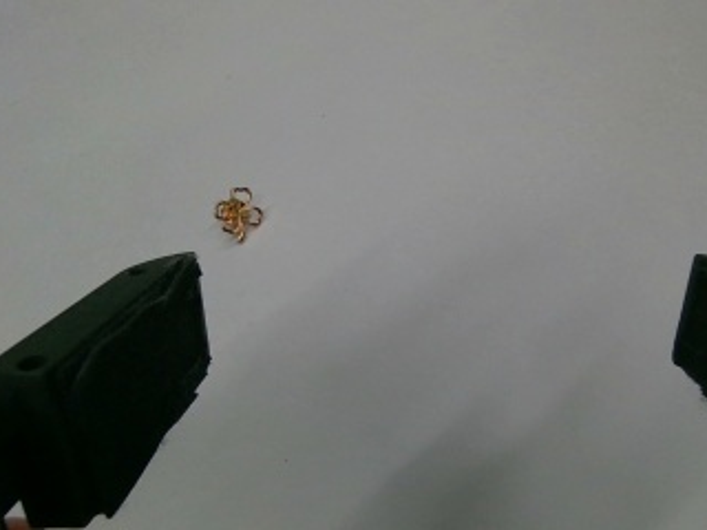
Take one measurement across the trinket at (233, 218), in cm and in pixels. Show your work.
Physical span ≈ 1.6 cm
Edge pixels: (223, 229), (251, 201)
Span in pixels = √((251 − 223)² + (229 − 201)²) = 40 px
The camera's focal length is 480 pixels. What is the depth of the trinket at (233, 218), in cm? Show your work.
Distance = focal length × physical span ÷ span in pixels = 480 × 1.6 ÷ 40 = 19.2 cm
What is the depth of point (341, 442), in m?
0.150
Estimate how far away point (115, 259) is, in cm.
19.4
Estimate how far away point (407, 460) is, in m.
0.146
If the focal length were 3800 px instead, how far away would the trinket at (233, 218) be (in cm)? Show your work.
Distance = focal length × physical span ÷ span in pixels = 3800 × 1.6 ÷ 40 = 152.0 cm
